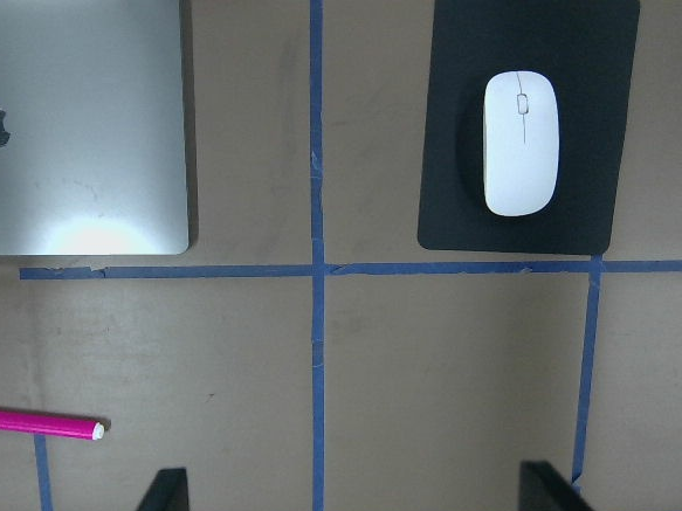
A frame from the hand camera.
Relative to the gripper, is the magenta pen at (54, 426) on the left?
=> yep
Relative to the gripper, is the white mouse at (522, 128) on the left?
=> nope
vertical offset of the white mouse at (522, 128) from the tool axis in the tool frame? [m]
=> up by 0.152 meters
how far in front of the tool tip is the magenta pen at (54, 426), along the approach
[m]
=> 0.301 meters
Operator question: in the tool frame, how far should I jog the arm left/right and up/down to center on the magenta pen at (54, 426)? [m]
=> left by 0.235 meters and down by 0.096 meters
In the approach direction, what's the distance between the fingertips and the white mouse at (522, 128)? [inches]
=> 10.6 inches
